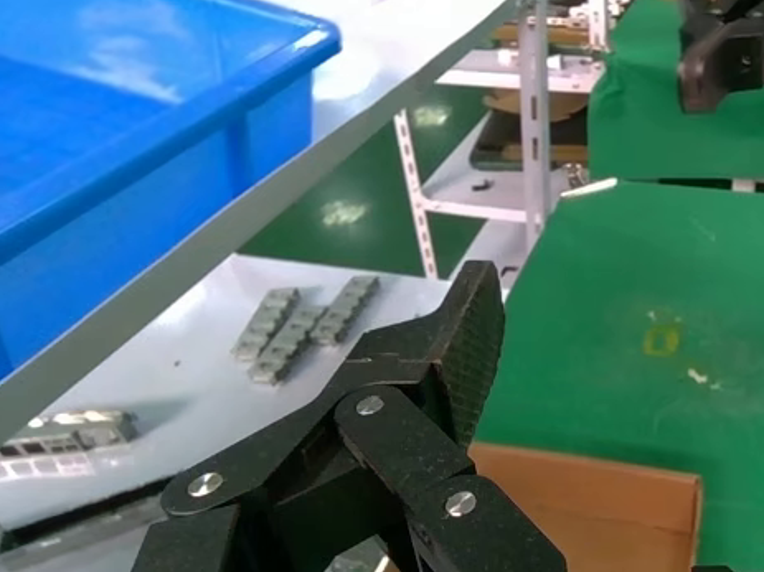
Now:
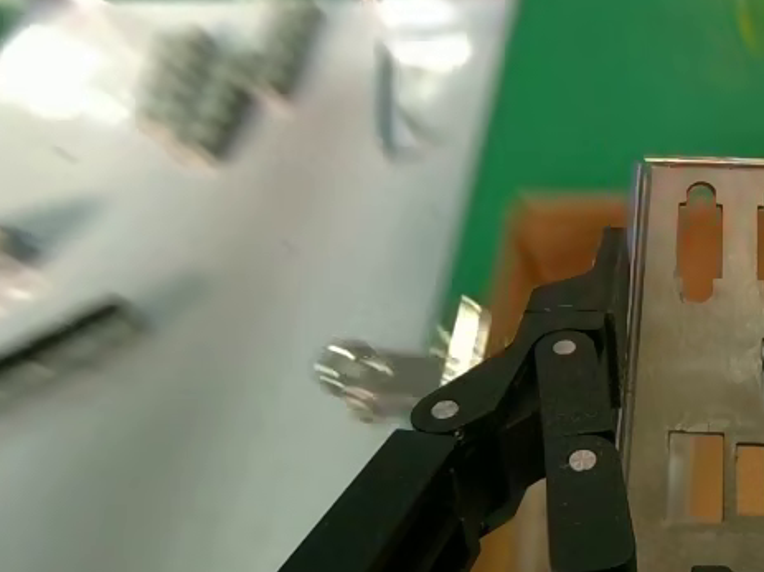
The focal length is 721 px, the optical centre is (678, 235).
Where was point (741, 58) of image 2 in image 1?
[638, 365]
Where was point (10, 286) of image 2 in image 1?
[106, 452]
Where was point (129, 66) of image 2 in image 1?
[239, 307]
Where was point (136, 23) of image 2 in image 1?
[251, 277]
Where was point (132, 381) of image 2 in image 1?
hidden
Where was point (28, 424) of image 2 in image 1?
[90, 557]
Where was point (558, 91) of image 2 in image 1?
[510, 372]
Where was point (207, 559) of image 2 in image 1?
out of view
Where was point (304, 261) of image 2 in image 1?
hidden
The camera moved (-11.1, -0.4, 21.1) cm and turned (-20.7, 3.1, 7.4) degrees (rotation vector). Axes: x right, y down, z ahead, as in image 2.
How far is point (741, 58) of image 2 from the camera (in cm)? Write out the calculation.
Match in image 1: (638, 365)
Lens distortion: small
With the camera's turn undone = (638, 365) rotated by (20.7, -3.1, -7.4) degrees = (599, 109)
Shift in x = 599 − 741 = -142 px
Pixels from centre = 599 − 678 = -79 px
Depth = (focal length × move right − pixels from centre × move ahead) / shift = (721 × (-11.1) − (-79) × 21.1) / (-142) = (-8003.1 − (-1666.9)) / (-142) = -6336.2 / (-142) = 44.6 cm
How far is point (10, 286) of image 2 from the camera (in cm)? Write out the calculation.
Match in image 1: (106, 452)
Lens distortion: too large to triangulate
Depth ≈ 48.3 cm
